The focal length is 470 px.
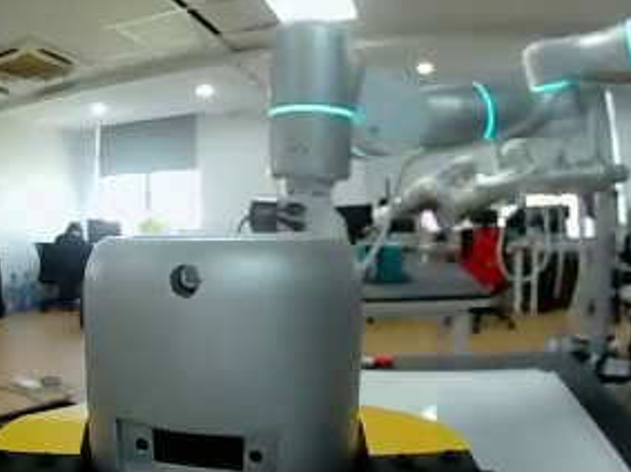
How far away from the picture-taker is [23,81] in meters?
4.008

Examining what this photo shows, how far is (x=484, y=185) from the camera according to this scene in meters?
1.636

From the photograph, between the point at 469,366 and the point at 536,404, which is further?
the point at 469,366

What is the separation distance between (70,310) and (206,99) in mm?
2974

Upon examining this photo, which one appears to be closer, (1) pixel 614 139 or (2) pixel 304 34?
(2) pixel 304 34

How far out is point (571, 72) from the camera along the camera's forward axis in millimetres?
648

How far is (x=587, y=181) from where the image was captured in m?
1.832

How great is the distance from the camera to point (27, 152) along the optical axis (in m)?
4.833

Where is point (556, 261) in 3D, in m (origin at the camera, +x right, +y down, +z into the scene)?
(2.533, 0.293, 4.483)

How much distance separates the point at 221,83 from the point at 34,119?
95.84 inches

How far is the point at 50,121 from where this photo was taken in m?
4.947

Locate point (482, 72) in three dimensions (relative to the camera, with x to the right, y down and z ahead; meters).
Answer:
(1.881, -1.731, 4.722)

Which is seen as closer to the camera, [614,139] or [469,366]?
[469,366]

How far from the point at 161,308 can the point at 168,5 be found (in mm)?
3526

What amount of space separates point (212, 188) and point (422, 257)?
2418mm

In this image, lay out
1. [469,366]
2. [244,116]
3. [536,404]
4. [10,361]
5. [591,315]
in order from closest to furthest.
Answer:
[536,404] < [469,366] < [591,315] < [10,361] < [244,116]

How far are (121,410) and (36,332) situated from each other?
15.567 ft

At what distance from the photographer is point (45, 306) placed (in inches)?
197.47

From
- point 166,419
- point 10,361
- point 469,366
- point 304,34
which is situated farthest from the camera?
point 10,361

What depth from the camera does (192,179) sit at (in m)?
5.234

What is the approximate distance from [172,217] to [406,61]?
122.05 inches

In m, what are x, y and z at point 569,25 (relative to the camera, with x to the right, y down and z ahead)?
(2.343, -1.780, 3.461)

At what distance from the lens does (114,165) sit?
5.329 m
